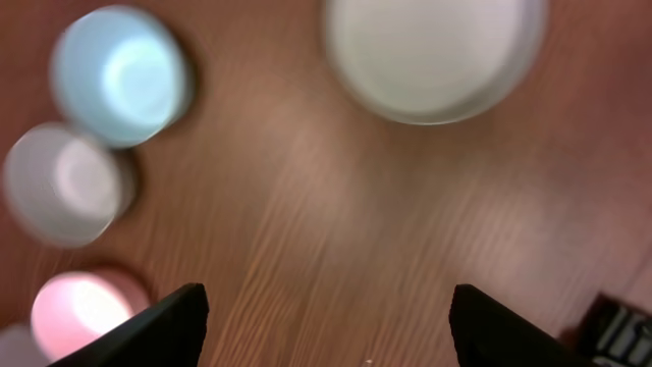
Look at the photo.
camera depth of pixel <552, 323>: 356 mm
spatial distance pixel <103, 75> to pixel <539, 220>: 472 mm
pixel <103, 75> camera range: 338 mm
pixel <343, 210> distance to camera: 351 mm
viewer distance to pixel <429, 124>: 326 mm
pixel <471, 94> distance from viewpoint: 317 mm
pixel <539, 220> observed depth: 335 mm
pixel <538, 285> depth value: 349 mm
